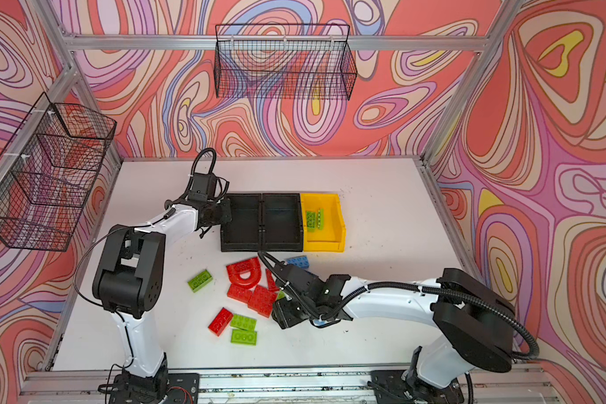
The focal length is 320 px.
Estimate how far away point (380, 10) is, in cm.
89.7
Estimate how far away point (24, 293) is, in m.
0.777
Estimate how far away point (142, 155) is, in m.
1.271
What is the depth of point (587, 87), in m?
0.659
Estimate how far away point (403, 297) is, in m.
0.514
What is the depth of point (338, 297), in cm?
60.5
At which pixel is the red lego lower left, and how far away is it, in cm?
(224, 316), 84.0 cm
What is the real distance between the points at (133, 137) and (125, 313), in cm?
82.1
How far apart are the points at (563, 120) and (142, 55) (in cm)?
108.4
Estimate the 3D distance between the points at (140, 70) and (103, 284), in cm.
73.4
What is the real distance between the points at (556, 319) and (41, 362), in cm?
123.8
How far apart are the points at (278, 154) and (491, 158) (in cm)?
69.0
